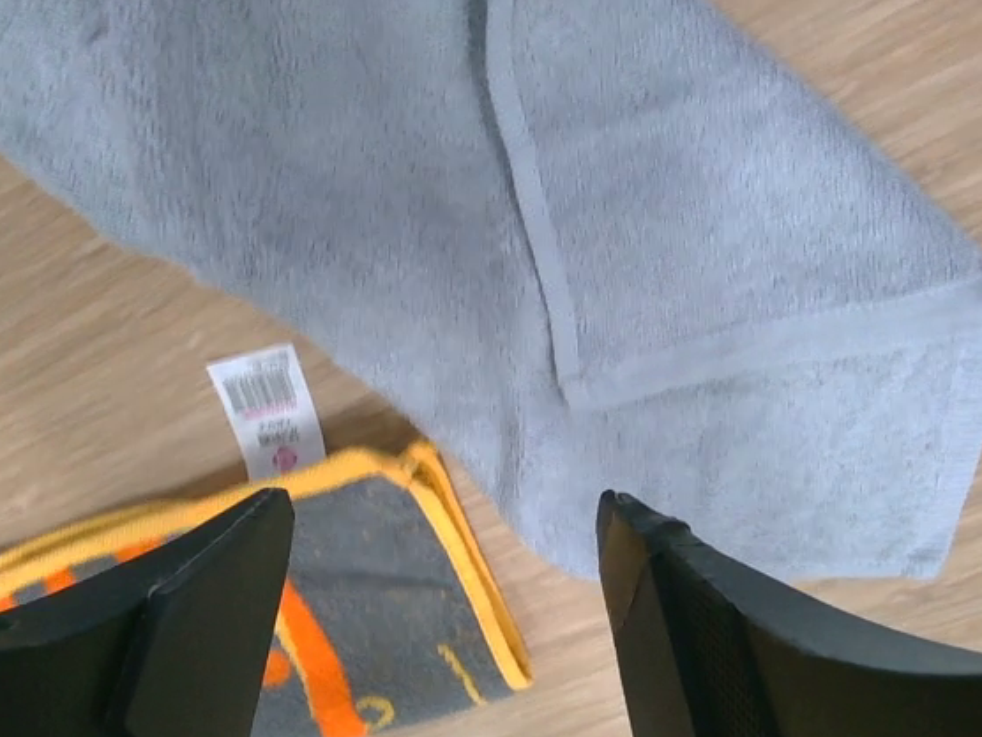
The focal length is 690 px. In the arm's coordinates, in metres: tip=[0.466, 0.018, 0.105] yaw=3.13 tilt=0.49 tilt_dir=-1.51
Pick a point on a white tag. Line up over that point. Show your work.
White tag: at (264, 393)
Where the gripper would land: (453, 391)
Offset right in the image ≈ -0.064 m
Offset up in the image ≈ -0.007 m
Image right, in the arm's axes = (cos(yaw), sin(yaw)) = (cos(3.13), sin(3.13)) = (-1.000, 0.012)
Image up, in the arm's axes = (-sin(yaw), cos(yaw)) = (-0.012, -1.000)
Move = offset right × image right + offset up × image up = -0.064 × (-1.000, 0.012) + (-0.007) × (-0.012, -1.000) = (0.064, 0.006) m
Target = tip + move = (0.466, 0.018) + (0.064, 0.006) = (0.530, 0.024) m
Length of the move = √(0.064² + 0.006²) = 0.064 m
Lined up to begin with (within 0.02 m)? 0.064 ≥ 0.02, so no
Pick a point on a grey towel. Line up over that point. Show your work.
Grey towel: at (569, 221)
Where the gripper would land: (453, 391)
Offset right in the image ≈ 0.032 m
Offset up in the image ≈ 0.052 m
Image right, in the arm's axes = (cos(yaw), sin(yaw)) = (cos(3.13), sin(3.13)) = (-1.000, 0.012)
Image up, in the arm's axes = (-sin(yaw), cos(yaw)) = (-0.012, -1.000)
Move = offset right × image right + offset up × image up = 0.032 × (-1.000, 0.012) + 0.052 × (-0.012, -1.000) = (-0.033, -0.052) m
Target = tip + move = (0.466, 0.018) + (-0.033, -0.052) = (0.433, -0.034) m
Length of the move = √((-0.033)² + (-0.052)²) = 0.062 m
Lined up to begin with (within 0.02 m)? 0.062 ≥ 0.02, so no
